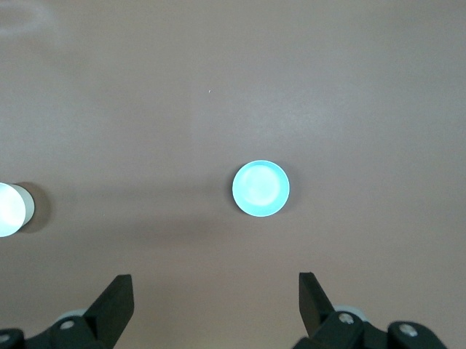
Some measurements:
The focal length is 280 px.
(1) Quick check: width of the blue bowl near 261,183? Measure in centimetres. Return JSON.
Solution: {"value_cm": 12}
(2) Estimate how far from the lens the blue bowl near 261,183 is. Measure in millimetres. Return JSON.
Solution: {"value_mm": 627}
